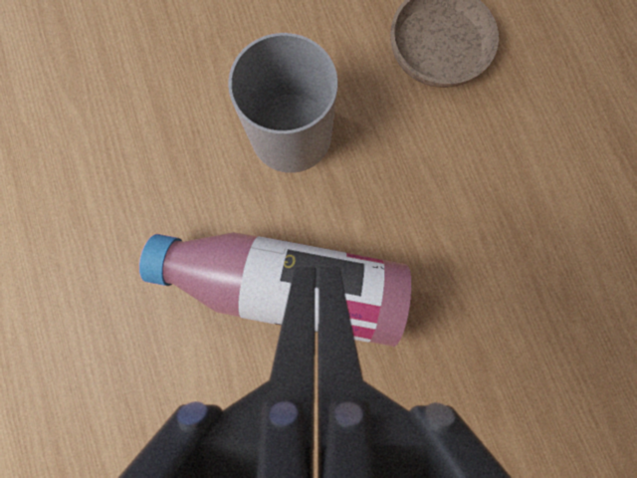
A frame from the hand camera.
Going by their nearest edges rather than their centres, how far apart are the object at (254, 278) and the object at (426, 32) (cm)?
13.1
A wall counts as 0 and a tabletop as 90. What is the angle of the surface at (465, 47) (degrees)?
90
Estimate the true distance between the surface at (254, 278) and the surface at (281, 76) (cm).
13.4
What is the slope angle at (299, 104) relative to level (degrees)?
0
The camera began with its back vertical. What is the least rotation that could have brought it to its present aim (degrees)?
81
